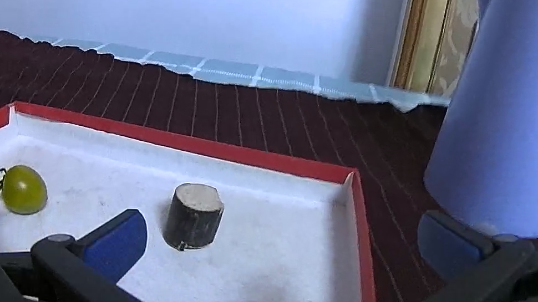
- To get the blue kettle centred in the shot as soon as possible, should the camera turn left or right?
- Right
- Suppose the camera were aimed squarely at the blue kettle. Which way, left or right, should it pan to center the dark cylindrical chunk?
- Left
